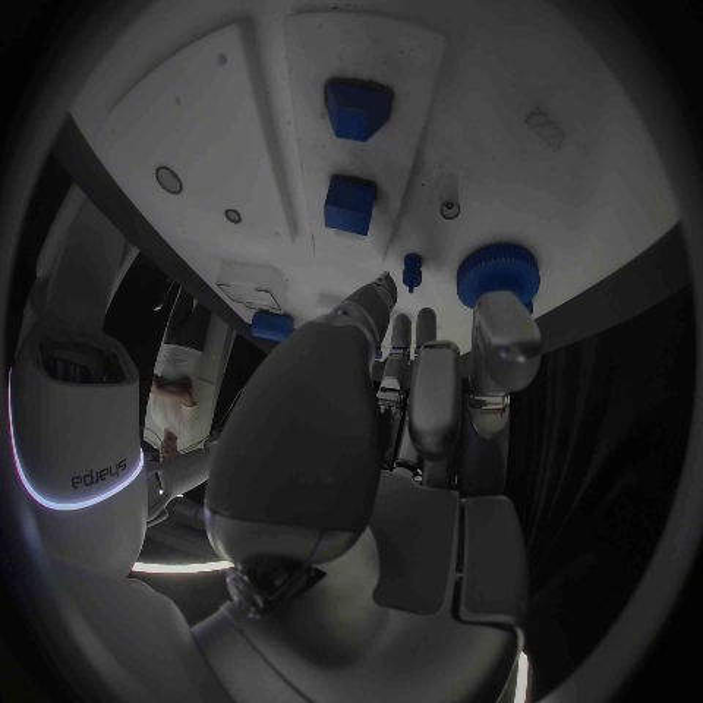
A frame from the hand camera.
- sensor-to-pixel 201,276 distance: 196 mm
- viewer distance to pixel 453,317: 177 mm
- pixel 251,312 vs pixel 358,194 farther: pixel 251,312
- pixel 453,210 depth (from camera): 72 mm
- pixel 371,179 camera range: 75 mm
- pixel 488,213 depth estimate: 79 mm
